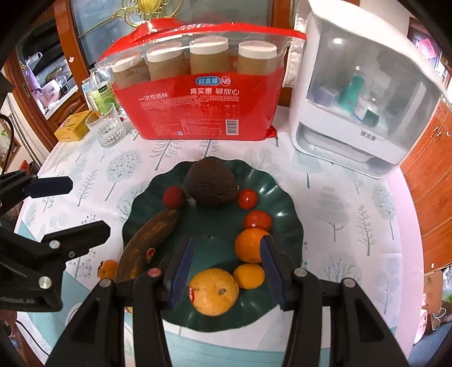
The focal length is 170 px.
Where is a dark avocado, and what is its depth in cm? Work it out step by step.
Pixel: (211, 185)
Edges: (193, 163), (227, 203)
Size in the image = √((227 - 193)² + (203 - 163)²) = 52 px
Real size ≈ 7.0 cm
Distance = focal length × real size / size in the image = 170 × 7.0 / 52 = 22.9 cm
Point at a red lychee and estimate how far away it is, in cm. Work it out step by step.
Pixel: (174, 197)
Edges: (162, 197), (185, 197)
Size in the image = 185 - 162 = 23 px
Real size ≈ 3.2 cm
Distance = focal length × real size / size in the image = 170 × 3.2 / 23 = 23.7 cm
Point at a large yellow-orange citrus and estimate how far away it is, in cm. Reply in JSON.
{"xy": [214, 291], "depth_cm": 14.8}
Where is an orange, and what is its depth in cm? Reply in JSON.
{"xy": [251, 244], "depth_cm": 18.2}
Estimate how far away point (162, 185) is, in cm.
25.4
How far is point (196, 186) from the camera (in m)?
0.217
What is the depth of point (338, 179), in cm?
27.6
